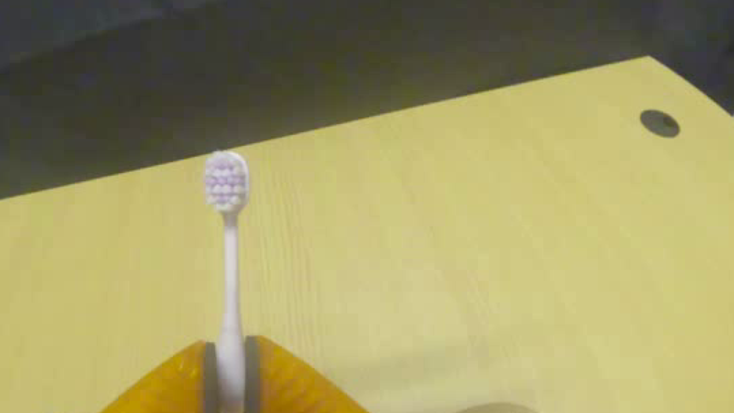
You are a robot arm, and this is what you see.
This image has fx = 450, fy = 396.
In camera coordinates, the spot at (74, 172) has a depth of 494 millimeters.
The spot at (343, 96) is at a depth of 500 millimeters.
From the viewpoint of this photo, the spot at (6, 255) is 371 millimeters away.
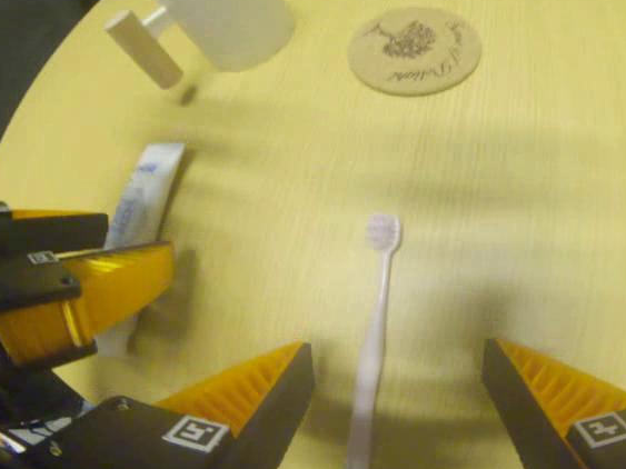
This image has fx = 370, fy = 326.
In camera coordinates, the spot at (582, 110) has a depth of 150 millimeters.
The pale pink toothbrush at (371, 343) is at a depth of 160 millimeters.
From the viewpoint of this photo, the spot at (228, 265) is 204 millimeters away.
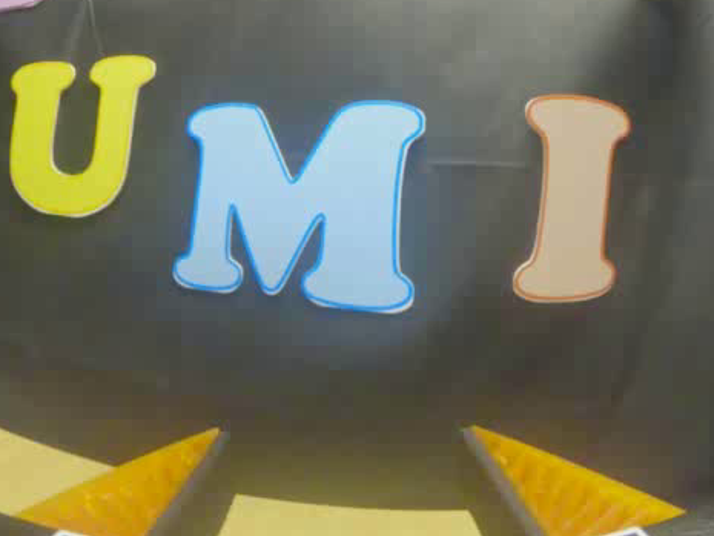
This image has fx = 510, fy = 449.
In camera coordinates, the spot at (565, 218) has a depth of 622 millimeters.
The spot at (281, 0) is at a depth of 648 millimeters.
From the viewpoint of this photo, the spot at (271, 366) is 667 millimeters away.
